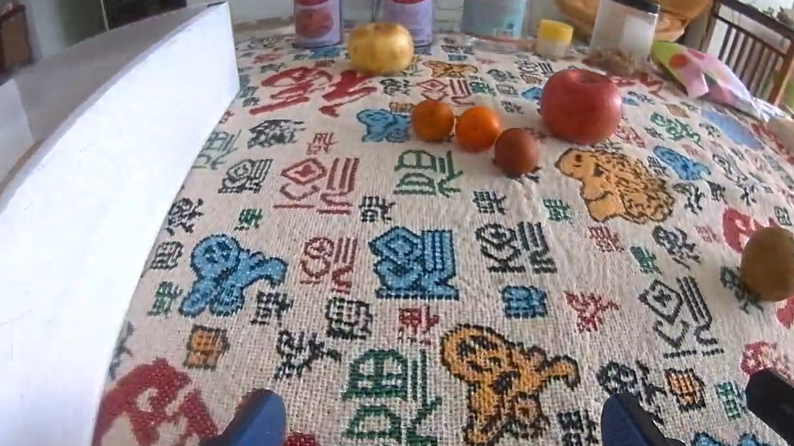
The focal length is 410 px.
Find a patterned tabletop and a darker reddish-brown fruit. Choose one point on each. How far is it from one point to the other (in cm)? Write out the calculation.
Patterned tabletop: pixel (379, 253), depth ~ 21.0 cm
Darker reddish-brown fruit: pixel (516, 150), depth ~ 25.0 cm
Gap in the image plane ~ 10.5 cm
Depth gap = 25.0 - 21.0 = 4.0 cm
Distance = sqrt(gap in the image plane**2 + depth gap**2) = sqrt(10.5**2 + 4.0**2) = 11.2 cm
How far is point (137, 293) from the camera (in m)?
0.177
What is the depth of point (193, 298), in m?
0.180
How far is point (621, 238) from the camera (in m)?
0.232
